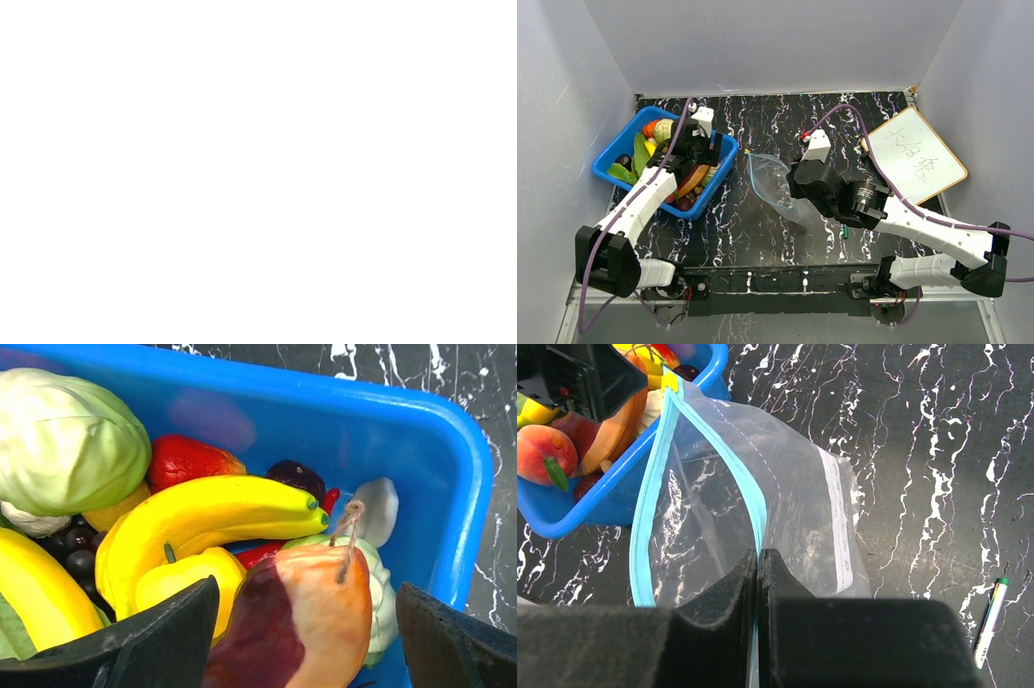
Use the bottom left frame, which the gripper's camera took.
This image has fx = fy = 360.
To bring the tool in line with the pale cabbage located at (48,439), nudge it left.
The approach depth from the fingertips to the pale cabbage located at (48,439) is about 7.8 cm.
